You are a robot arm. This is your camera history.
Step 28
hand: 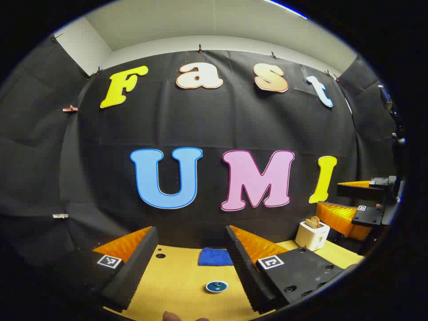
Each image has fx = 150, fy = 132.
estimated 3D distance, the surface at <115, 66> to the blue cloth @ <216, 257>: 154.7 centimetres.
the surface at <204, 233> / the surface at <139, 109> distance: 80.3 centimetres.
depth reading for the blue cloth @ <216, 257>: 57.2 centimetres.
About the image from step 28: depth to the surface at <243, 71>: 63.9 centimetres.
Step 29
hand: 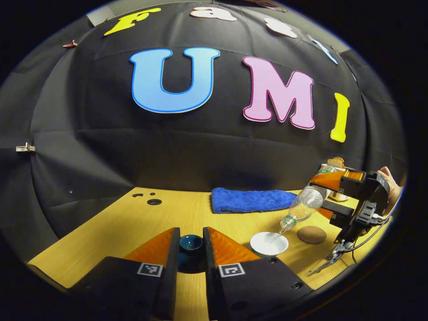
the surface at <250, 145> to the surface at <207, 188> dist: 26.3 centimetres.
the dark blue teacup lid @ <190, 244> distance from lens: 11.1 centimetres.
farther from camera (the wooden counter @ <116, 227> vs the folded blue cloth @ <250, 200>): The folded blue cloth.
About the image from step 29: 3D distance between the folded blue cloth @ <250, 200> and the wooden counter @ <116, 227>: 45.1 centimetres.
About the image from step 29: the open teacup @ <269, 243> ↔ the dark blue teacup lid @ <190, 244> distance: 19.1 centimetres.
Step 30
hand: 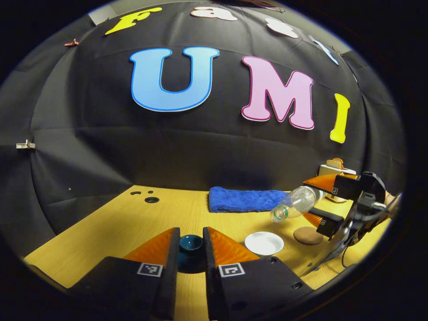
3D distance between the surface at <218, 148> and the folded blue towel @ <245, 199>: 23.5 centimetres.
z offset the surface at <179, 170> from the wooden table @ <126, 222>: 25.3 centimetres.
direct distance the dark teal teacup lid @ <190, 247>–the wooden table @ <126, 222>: 27.6 centimetres.
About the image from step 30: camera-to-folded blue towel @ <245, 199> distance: 50.0 centimetres.
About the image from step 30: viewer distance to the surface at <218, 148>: 49.7 centimetres.
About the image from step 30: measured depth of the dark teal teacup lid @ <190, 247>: 10.7 centimetres.
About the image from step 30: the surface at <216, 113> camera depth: 44.8 centimetres.
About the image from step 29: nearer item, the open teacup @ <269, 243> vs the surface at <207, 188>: The open teacup @ <269, 243>.
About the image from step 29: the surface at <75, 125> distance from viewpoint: 34.0 centimetres.
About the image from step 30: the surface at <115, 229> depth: 23.4 centimetres.
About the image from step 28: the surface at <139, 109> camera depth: 59.5 centimetres.
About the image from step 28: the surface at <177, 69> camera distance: 62.5 centimetres.
